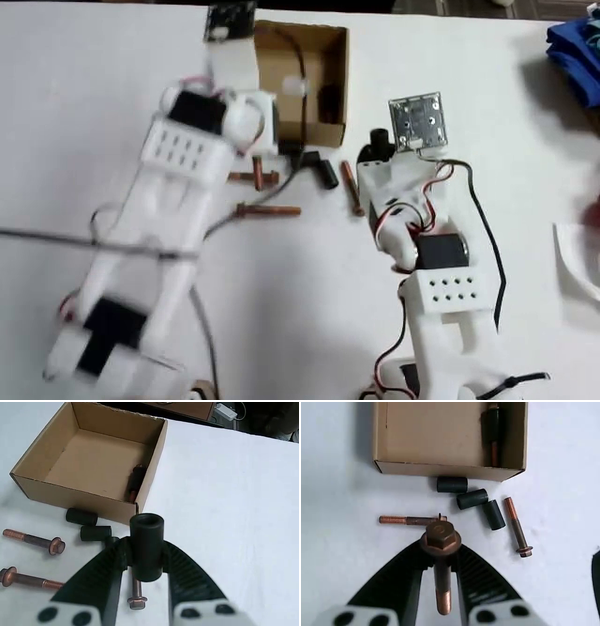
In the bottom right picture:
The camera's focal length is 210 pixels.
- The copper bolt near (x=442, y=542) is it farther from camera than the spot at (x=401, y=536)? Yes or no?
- No.
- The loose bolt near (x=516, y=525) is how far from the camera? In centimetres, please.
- Roughly 26.1 centimetres.
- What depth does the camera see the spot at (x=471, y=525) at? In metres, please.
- Roughly 0.260 metres.
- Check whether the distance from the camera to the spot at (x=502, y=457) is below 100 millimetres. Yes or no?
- No.
